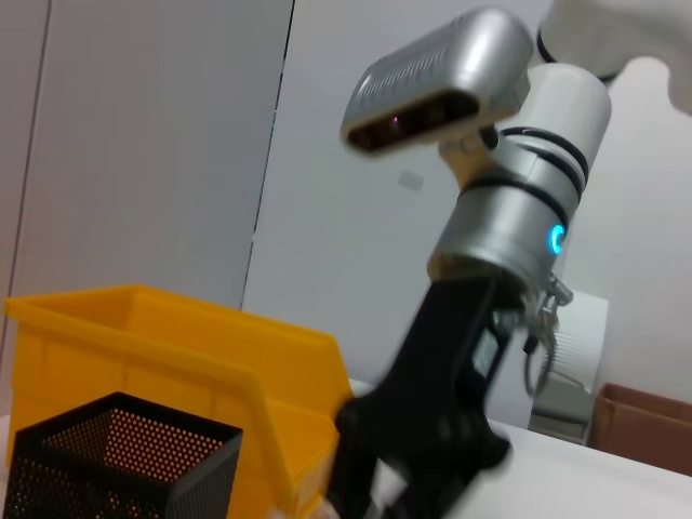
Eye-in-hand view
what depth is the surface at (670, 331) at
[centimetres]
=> 260.6 centimetres
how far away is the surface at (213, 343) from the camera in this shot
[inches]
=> 20.6 inches
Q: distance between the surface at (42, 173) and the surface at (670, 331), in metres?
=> 2.609 metres
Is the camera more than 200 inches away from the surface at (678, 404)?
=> no
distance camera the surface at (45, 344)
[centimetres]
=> 42.1 centimetres
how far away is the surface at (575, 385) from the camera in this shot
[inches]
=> 102.8 inches
